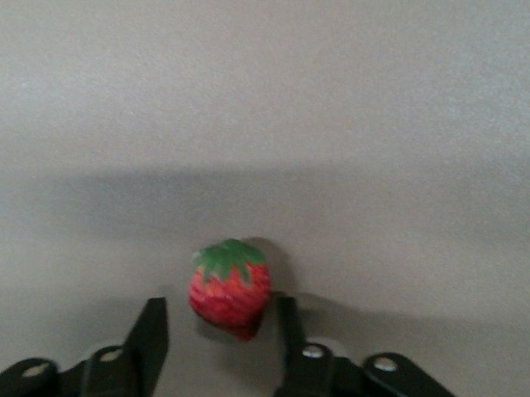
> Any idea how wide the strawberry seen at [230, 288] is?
~2.9 centimeters
